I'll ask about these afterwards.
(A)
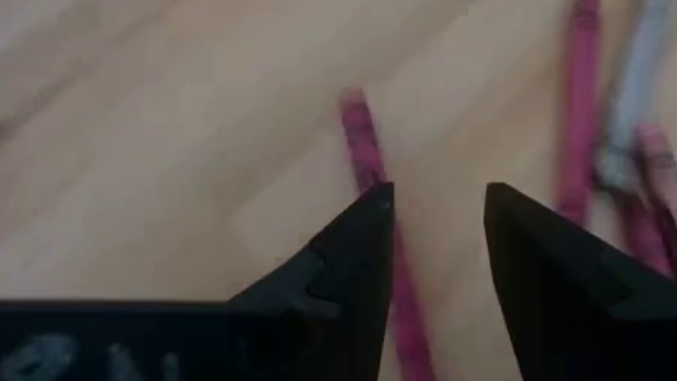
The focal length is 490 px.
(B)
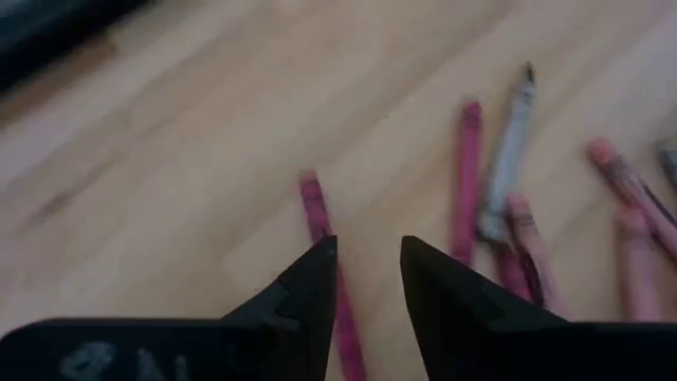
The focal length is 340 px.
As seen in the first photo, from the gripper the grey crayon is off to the right.
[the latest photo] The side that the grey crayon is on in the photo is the right.
